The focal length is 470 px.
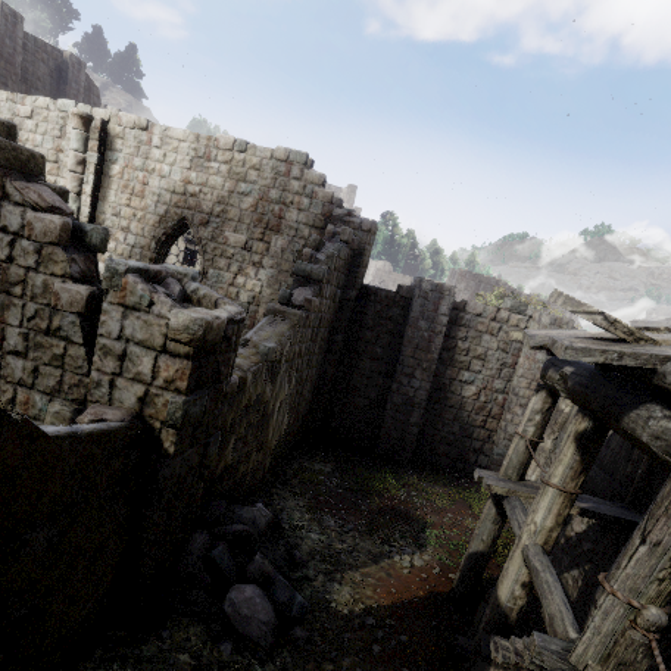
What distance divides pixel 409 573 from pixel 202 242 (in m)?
12.3

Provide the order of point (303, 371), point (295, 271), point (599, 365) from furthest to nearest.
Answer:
1. point (303, 371)
2. point (295, 271)
3. point (599, 365)

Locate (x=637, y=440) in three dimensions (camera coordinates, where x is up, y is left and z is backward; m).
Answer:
(-0.98, -2.78, -4.22)

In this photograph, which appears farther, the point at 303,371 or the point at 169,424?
the point at 303,371

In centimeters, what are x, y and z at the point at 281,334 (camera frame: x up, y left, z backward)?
(-2, 122, -1082)

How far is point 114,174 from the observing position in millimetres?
17008

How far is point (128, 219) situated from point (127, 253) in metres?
1.15

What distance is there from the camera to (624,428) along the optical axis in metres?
4.44

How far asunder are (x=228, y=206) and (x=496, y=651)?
47.7 ft

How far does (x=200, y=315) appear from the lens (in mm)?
5801

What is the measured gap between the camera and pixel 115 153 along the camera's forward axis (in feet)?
55.5

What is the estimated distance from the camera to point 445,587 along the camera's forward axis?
29.2 feet

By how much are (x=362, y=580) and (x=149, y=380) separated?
5.62 metres

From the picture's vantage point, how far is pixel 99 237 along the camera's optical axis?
6861mm

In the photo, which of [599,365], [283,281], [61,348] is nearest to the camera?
[599,365]

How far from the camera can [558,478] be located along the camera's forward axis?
5.70 meters

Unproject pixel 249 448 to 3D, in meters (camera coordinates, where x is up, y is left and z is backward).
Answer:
(-2.40, 1.82, -9.77)

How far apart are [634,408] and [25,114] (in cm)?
2065

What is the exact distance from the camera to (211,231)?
16283 mm

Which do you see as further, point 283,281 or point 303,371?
point 283,281

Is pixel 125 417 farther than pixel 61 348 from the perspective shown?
No

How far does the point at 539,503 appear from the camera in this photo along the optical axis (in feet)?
19.1

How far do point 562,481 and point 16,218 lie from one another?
7.93m
